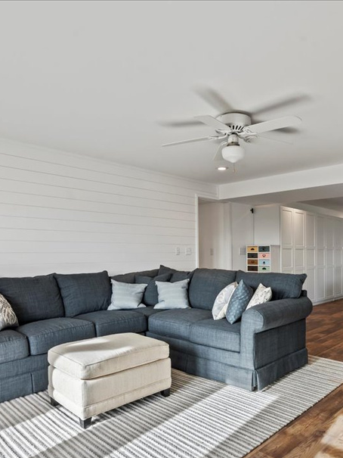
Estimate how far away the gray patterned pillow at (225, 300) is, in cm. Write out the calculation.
Endpoints: (230, 283), (216, 320)
Actual size ≈ 38.8 cm
Size in pixels = sqrt((230 - 216)^2 + (320 - 283)^2) = 40 px
Focal length ≈ 360 px
Distance = focal length * actual size / size in pixels = 360 * 38.8 / 40 = 349.2 cm
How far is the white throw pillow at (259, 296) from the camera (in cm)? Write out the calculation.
Endpoints: (260, 283), (246, 310)
Actual size ≈ 28.1 cm
Size in pixels = sqrt((260 - 246)^2 + (310 - 283)^2) = 30 px
Distance = focal length * actual size / size in pixels = 360 * 28.1 / 30 = 337.2 cm
